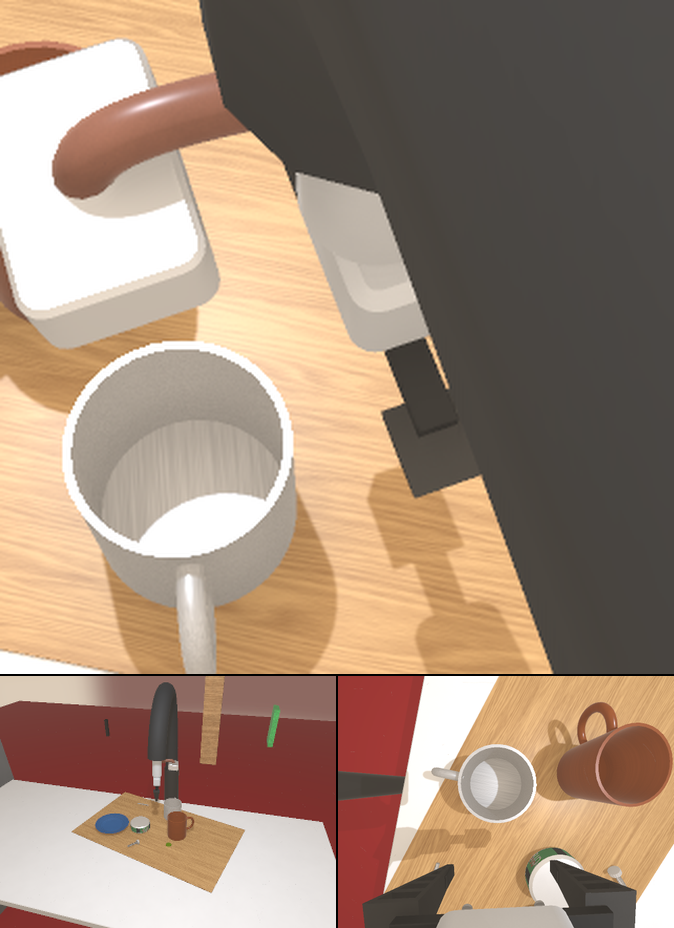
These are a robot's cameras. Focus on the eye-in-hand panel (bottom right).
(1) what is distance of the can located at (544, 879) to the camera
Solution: The can located at (544, 879) sits about 22.6 cm away.
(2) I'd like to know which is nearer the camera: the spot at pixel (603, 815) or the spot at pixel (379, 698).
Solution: The spot at pixel (603, 815), by the look of it.
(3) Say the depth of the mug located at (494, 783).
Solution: I'd estimate 23.7 cm.
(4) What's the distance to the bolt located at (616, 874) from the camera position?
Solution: About 25.4 cm.
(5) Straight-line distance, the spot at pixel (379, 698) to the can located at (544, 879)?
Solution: About 113.0 cm, straight-line.
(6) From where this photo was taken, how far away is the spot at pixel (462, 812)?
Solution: Roughly 24.1 cm.
